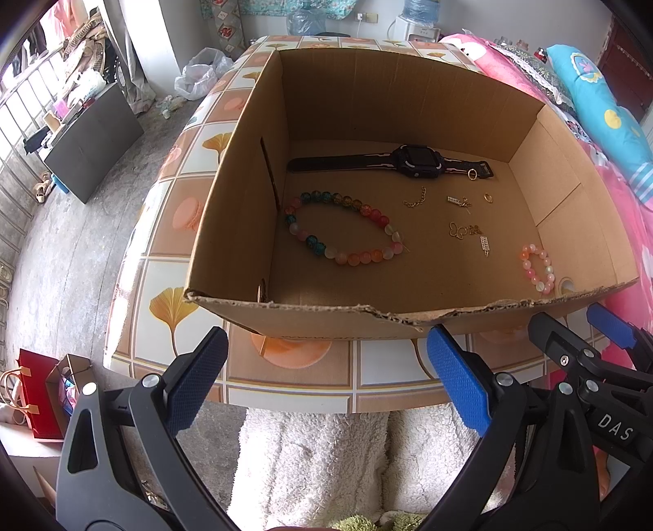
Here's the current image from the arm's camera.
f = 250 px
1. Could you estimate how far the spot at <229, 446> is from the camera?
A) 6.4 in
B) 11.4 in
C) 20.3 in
C) 20.3 in
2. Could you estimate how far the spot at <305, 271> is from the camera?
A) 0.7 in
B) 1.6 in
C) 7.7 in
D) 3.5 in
C) 7.7 in
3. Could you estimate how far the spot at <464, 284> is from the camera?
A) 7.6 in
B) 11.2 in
A) 7.6 in
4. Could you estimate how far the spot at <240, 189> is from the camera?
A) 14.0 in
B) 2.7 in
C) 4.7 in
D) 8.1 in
C) 4.7 in
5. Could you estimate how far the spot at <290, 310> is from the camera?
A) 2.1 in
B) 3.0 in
B) 3.0 in
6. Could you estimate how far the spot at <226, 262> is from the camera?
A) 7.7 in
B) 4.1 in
B) 4.1 in
